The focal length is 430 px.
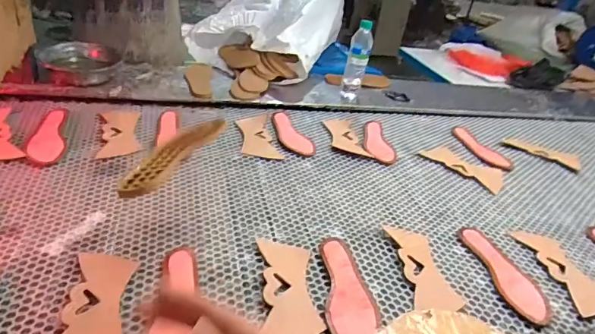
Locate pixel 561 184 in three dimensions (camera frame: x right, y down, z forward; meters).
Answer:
(0.648, 0.042, 1.044)

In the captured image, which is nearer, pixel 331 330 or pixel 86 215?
pixel 331 330

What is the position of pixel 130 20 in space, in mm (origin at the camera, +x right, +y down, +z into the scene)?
(-462, -405, 1172)

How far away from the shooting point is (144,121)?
1.027m

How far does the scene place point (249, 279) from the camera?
0.654 meters

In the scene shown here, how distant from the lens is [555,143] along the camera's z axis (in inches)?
48.10

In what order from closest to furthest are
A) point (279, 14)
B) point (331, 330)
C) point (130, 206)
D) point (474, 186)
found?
point (331, 330), point (130, 206), point (474, 186), point (279, 14)

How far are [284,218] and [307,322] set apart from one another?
23.7cm

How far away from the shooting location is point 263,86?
3.920ft

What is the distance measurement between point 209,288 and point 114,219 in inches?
8.94

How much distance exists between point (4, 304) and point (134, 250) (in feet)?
0.587

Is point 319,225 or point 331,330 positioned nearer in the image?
point 331,330

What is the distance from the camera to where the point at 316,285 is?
661 mm

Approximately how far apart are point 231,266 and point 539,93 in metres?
1.445

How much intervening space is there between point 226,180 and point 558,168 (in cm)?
86.2

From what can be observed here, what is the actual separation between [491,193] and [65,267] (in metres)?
0.857

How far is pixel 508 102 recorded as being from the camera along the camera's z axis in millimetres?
1405

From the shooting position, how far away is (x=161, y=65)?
1247 mm

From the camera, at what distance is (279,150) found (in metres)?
0.992

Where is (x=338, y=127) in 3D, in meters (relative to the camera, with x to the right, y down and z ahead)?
(0.108, -0.106, 1.127)

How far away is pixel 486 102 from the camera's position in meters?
1.358

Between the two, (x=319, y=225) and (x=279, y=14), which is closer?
(x=319, y=225)

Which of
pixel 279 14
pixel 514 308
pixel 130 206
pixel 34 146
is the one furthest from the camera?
pixel 279 14
